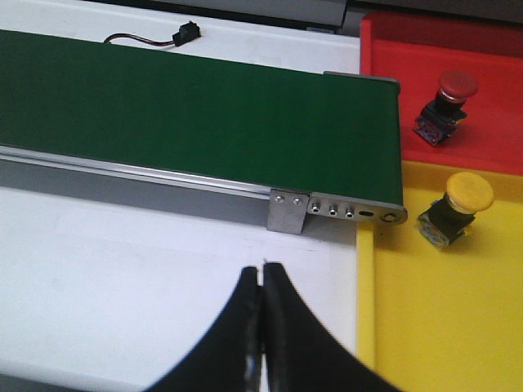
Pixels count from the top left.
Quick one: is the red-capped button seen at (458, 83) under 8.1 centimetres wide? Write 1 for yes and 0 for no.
1
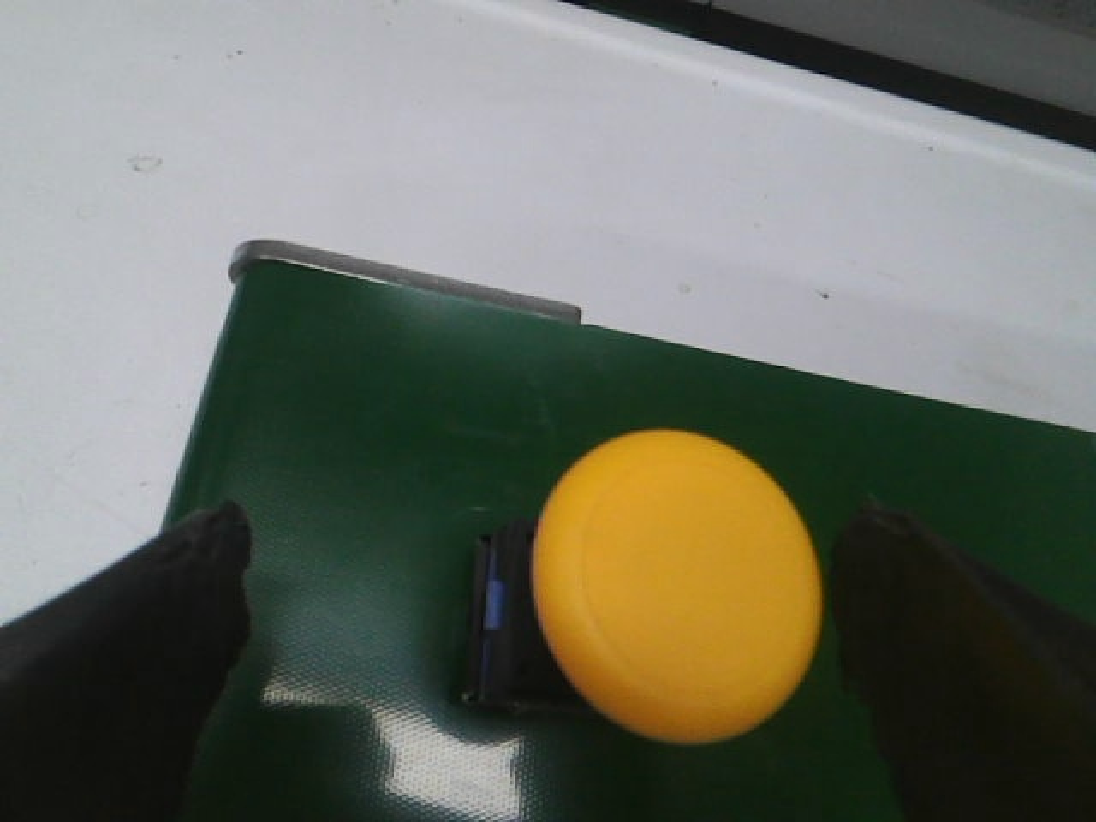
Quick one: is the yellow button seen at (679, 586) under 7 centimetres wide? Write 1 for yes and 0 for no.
1
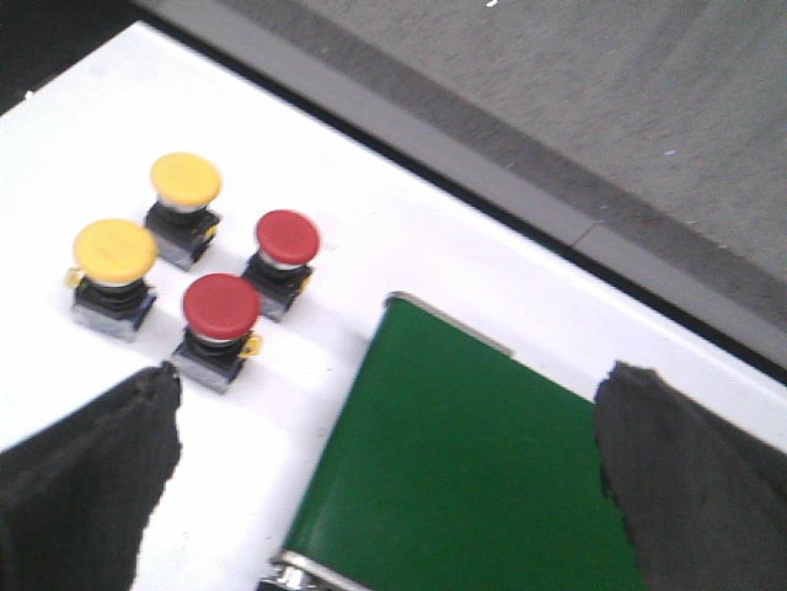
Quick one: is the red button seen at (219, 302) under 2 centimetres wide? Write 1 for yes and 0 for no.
0
